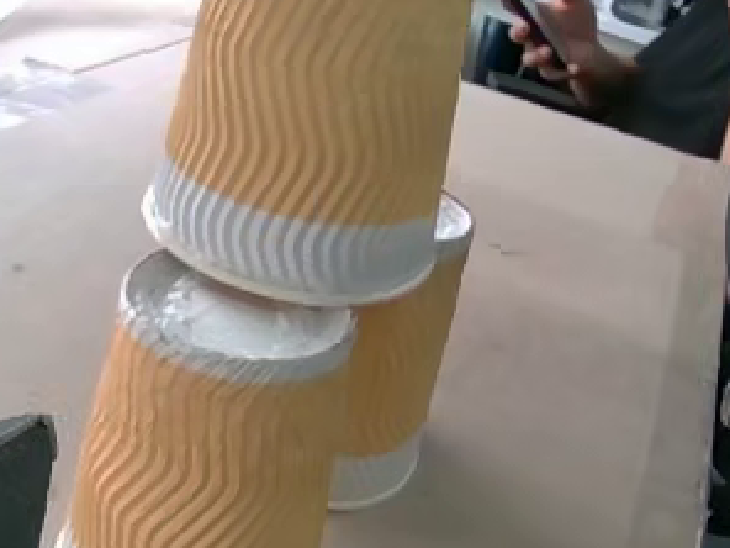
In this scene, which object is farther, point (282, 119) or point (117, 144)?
point (117, 144)

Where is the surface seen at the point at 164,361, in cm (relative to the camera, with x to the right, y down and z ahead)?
(-4.2, 1.9, 20.2)

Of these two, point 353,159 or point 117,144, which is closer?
point 353,159

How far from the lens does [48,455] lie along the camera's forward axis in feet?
0.313

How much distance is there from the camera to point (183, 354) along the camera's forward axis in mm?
201

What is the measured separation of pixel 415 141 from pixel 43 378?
171 millimetres

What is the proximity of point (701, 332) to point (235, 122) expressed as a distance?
0.327 meters

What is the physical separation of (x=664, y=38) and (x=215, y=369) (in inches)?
41.71

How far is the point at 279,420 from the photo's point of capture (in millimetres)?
212

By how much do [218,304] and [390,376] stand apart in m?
0.084

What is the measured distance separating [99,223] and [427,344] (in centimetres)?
20.0

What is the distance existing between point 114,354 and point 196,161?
0.150 feet

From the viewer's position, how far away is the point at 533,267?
497 millimetres

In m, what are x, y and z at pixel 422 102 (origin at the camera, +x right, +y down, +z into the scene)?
(0.012, -0.036, 0.211)

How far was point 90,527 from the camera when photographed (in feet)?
0.724

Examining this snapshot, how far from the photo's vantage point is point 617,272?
0.515 meters

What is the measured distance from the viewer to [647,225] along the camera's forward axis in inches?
23.15

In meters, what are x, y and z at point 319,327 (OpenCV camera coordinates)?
(-0.011, 0.012, 0.221)

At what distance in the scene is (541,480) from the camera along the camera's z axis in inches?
13.22

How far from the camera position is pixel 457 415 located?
14.17 inches
